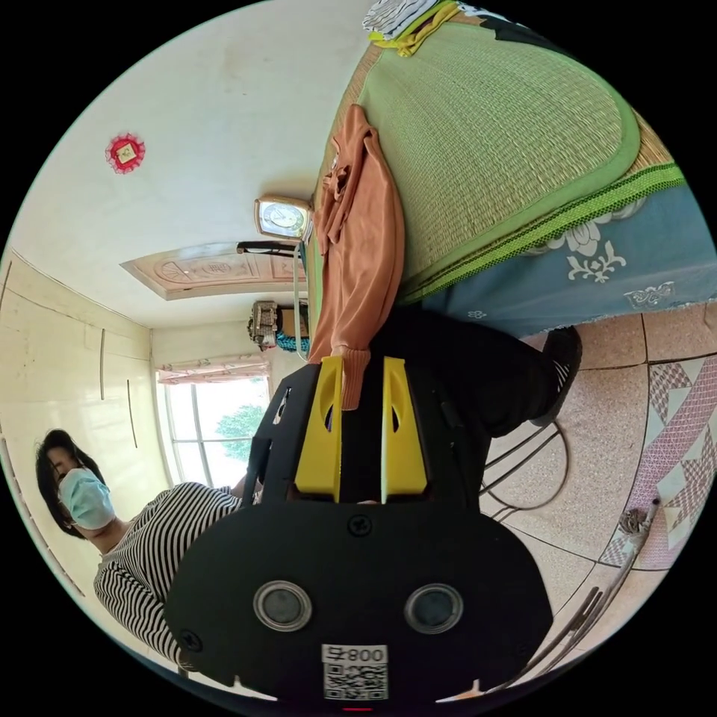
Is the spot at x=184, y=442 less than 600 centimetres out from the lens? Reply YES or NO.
YES
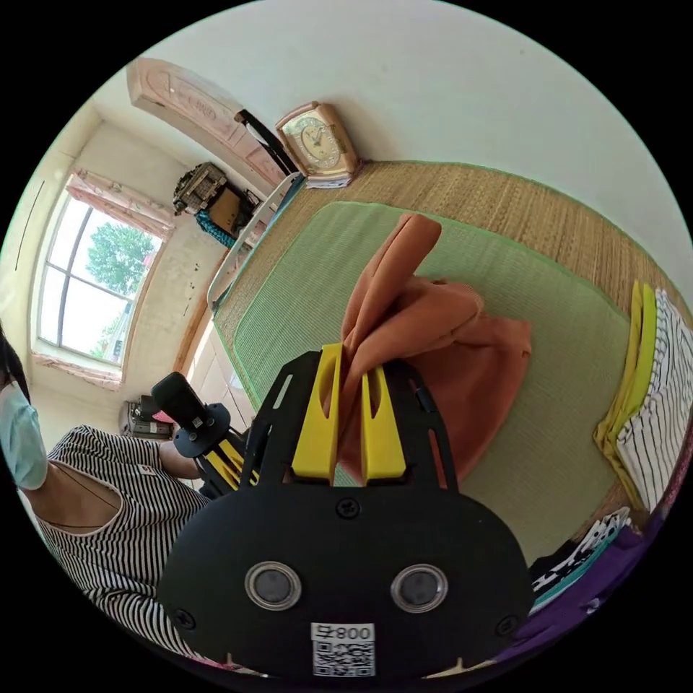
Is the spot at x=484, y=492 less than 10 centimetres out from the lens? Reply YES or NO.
NO
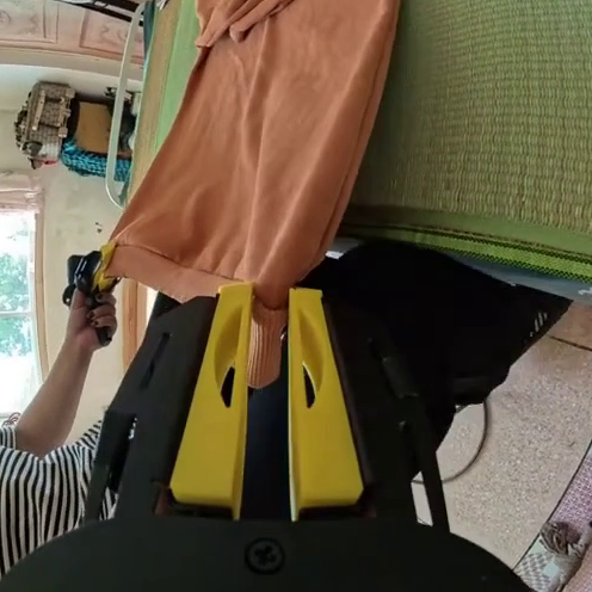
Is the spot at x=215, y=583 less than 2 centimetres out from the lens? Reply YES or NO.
NO
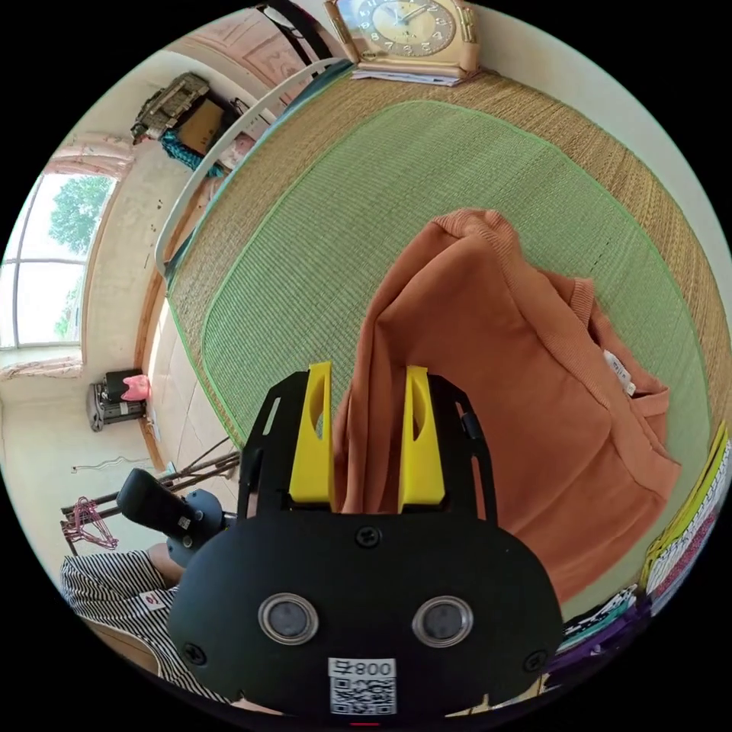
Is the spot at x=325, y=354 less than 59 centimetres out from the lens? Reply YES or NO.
YES
